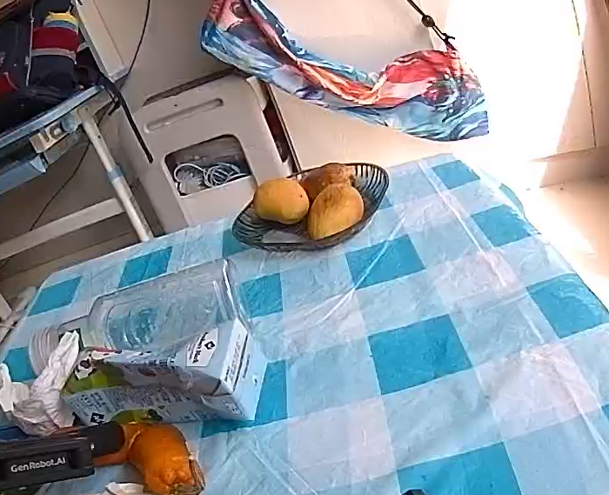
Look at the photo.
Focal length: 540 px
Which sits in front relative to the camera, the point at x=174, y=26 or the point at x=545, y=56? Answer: the point at x=545, y=56
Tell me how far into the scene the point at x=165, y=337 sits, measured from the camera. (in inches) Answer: ~12.5 inches
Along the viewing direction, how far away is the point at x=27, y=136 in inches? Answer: ~39.0 inches
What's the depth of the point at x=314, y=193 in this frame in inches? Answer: ~19.7 inches
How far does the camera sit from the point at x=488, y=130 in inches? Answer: ~46.7 inches
